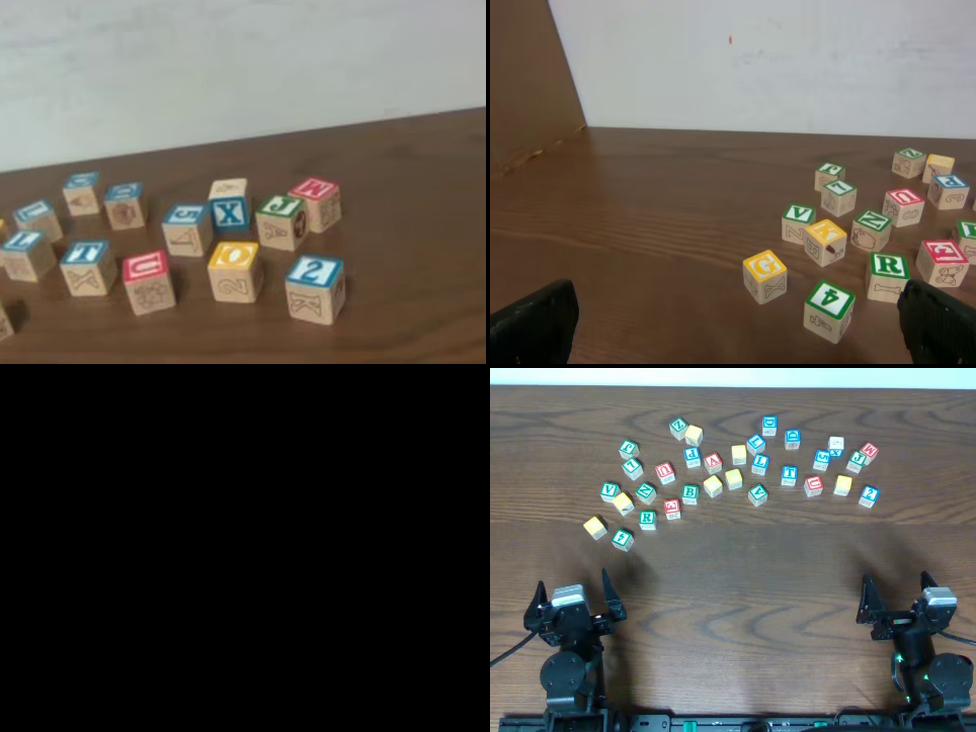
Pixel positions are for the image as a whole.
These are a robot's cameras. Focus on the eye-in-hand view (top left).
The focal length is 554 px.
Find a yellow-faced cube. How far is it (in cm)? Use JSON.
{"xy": [233, 264], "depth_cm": 37.0}
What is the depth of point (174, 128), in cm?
62.2
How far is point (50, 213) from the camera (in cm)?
48.8
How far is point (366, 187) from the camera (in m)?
0.481
